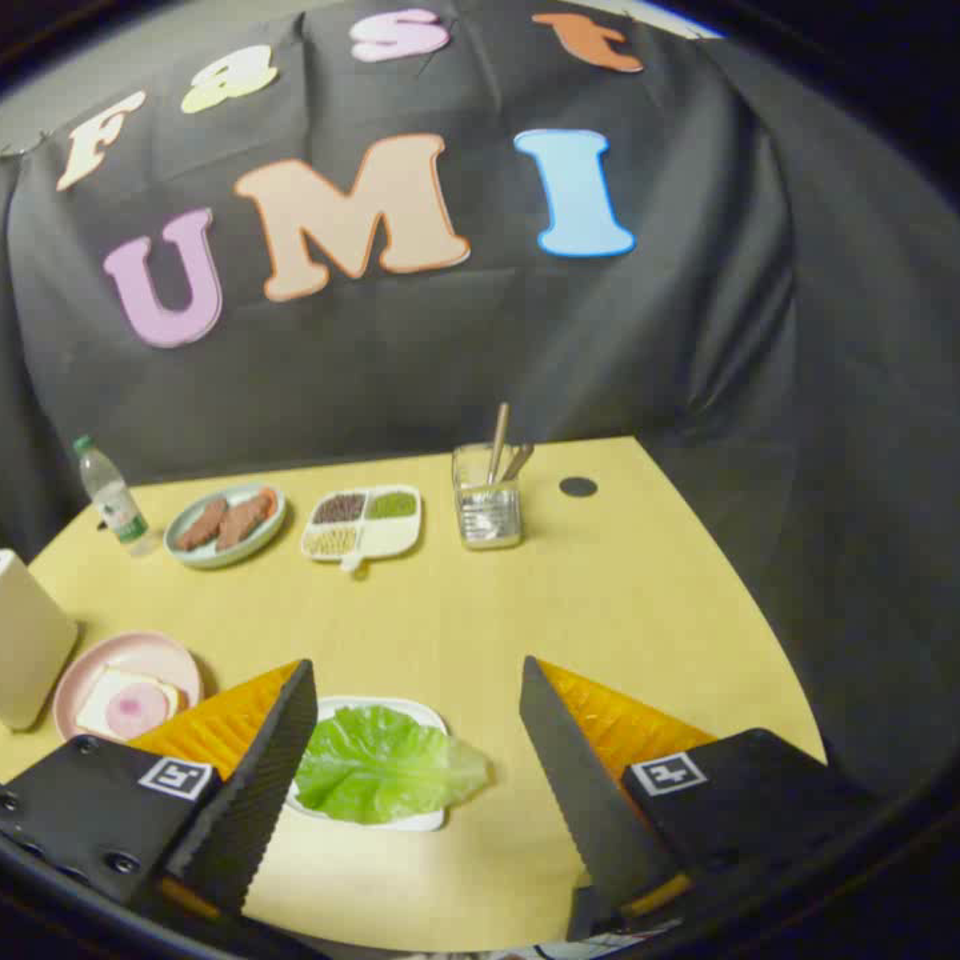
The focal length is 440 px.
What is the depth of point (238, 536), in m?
0.590
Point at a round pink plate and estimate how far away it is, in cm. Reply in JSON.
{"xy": [148, 655], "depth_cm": 39.1}
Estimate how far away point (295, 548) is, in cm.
58.1
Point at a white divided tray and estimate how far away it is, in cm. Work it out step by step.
Pixel: (374, 538)
Edge pixels: (301, 535), (421, 522)
Size in pixels = √((421 − 301)² + (535 − 522)²) = 121 px
Real size ≈ 16.5 cm
Distance from the camera = focal length × real size / size in pixels = 440 × 16.5 / 121 = 60.0 cm
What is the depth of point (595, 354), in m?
0.690
